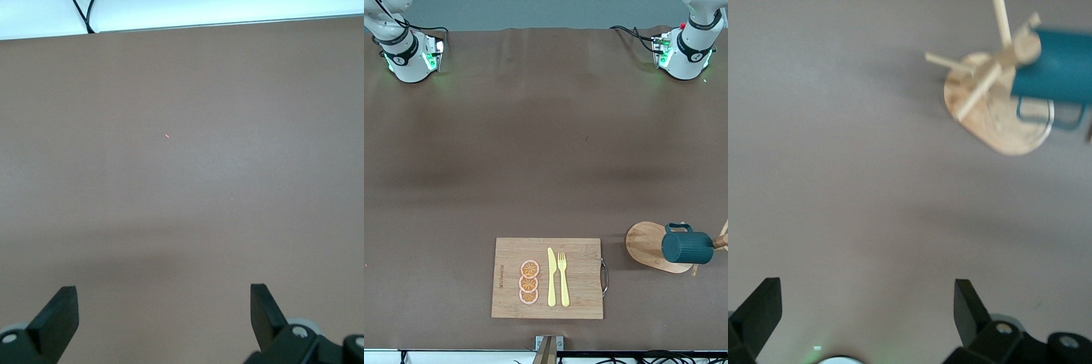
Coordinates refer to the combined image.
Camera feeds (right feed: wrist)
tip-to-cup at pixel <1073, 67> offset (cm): 21 right, 17 up, 16 forward
